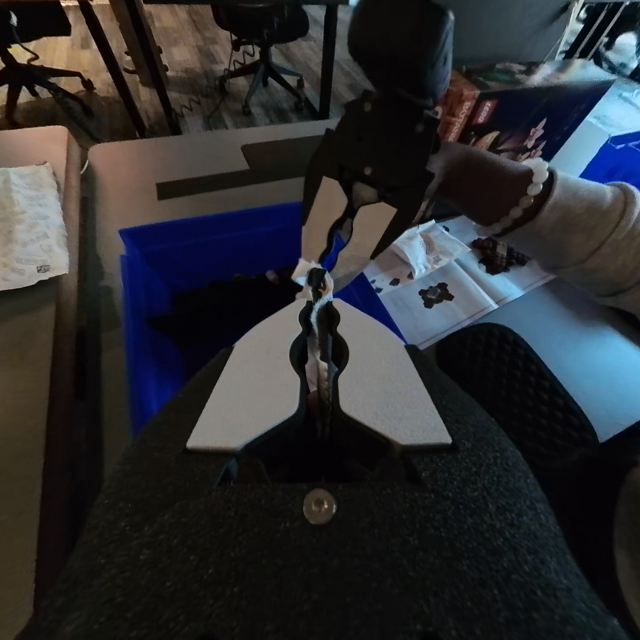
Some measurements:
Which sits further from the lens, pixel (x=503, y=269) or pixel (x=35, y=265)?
pixel (x=503, y=269)
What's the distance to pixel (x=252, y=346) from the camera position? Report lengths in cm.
9.6 centimeters
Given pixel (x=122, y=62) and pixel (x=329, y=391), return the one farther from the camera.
pixel (x=122, y=62)
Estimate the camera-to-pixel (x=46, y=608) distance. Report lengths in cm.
4.2 centimeters
